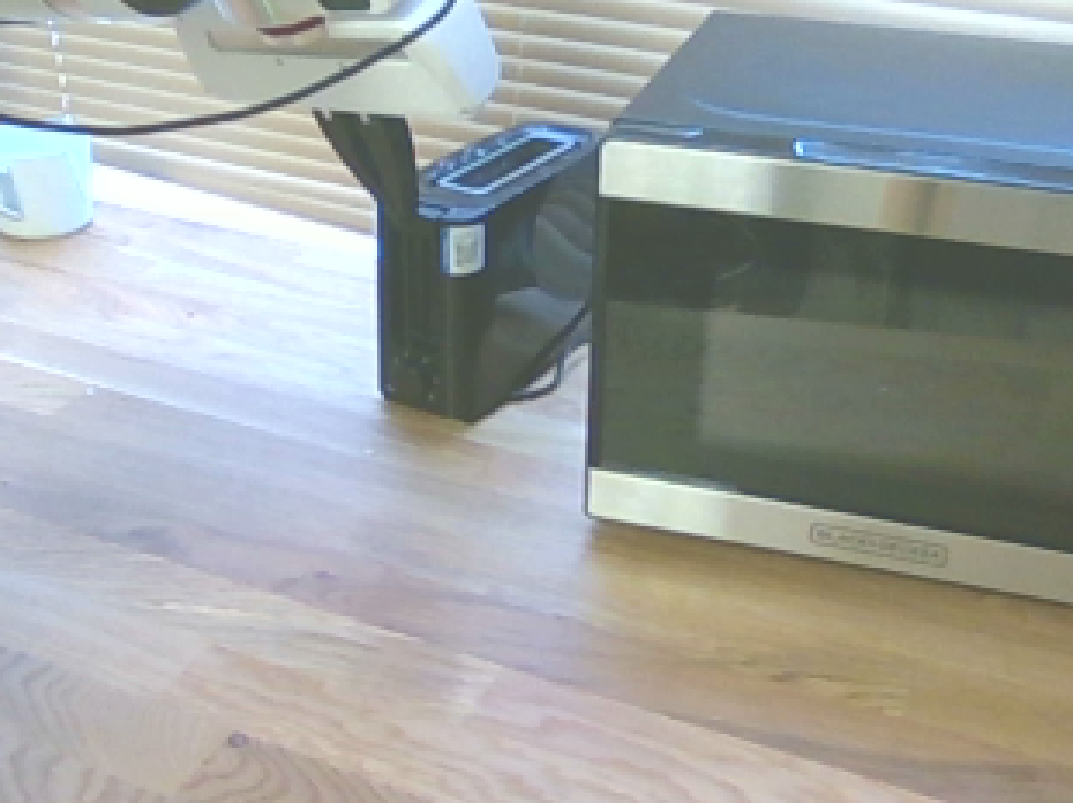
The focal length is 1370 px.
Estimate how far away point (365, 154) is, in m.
0.810
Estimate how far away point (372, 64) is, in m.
0.730
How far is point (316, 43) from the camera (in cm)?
74.0
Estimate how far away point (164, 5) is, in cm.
59.7
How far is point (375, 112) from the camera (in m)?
0.773
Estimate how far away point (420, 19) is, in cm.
68.0
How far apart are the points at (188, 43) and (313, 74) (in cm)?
8.5
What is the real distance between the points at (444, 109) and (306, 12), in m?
0.089
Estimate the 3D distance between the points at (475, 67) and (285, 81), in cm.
12.8
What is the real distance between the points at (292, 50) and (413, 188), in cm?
11.9
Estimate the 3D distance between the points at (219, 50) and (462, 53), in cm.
16.4
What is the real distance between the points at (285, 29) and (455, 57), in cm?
9.5
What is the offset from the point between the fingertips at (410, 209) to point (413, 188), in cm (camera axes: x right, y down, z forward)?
0.4, -0.9, -2.2
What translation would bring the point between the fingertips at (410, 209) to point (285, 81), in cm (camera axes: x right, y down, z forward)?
-6.4, -6.0, -8.0
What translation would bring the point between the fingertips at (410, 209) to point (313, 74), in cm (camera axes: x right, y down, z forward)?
-4.6, -5.9, -9.6
